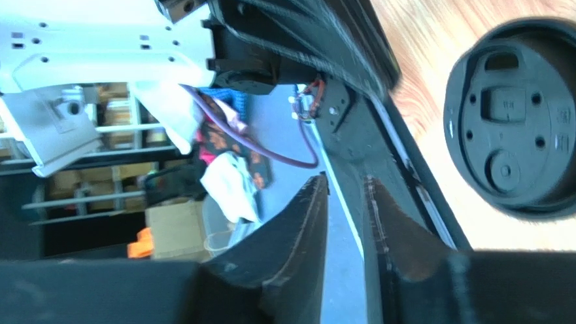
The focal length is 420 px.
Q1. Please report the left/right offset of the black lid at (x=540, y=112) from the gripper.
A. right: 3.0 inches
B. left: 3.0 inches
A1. A

